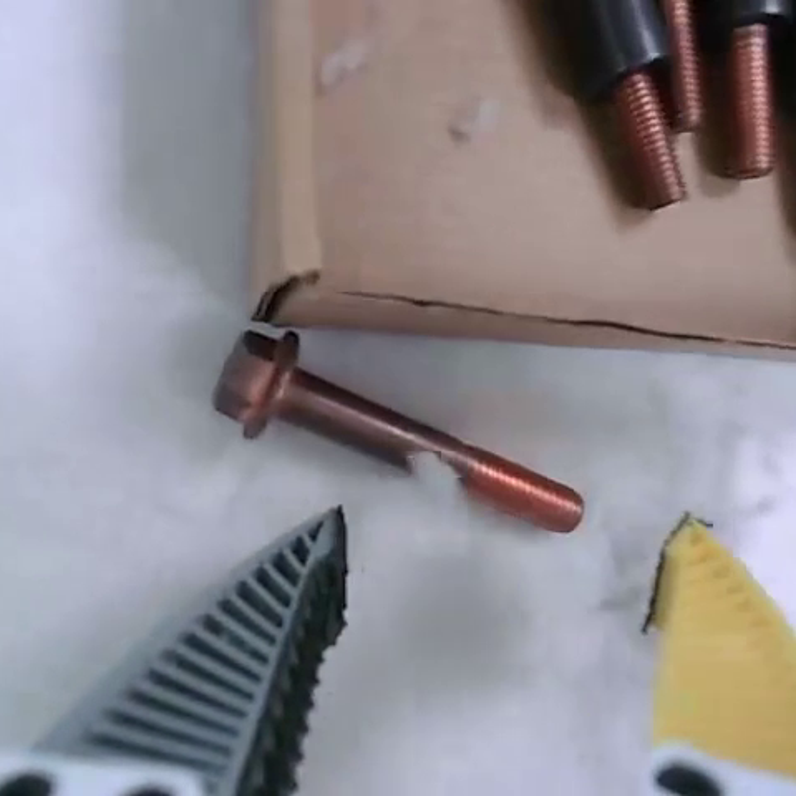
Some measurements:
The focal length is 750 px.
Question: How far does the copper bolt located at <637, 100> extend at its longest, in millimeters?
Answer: About 27mm

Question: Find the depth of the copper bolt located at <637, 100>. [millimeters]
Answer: About 158mm

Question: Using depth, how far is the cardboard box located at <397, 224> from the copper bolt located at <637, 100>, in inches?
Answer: About 2.3in

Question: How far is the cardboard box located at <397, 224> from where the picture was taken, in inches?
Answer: About 6.0in

